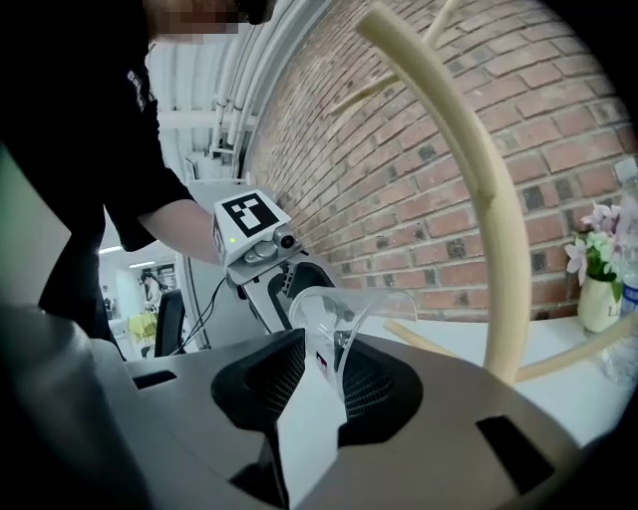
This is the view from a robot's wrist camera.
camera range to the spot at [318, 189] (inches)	24.6
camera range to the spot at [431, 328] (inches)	11.5
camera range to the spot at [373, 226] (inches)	17.3
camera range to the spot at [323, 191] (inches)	23.7
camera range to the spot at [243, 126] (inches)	49.3
